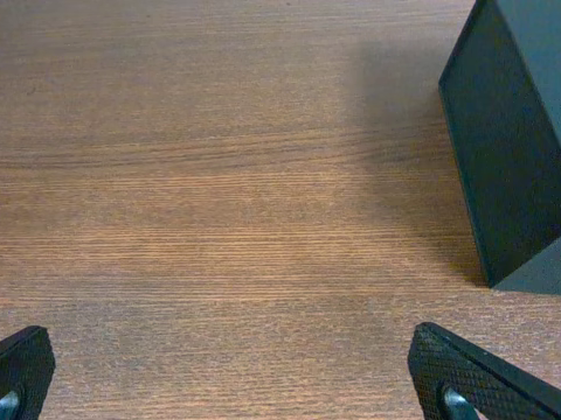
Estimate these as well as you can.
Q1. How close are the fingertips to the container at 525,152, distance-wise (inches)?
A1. 7.5

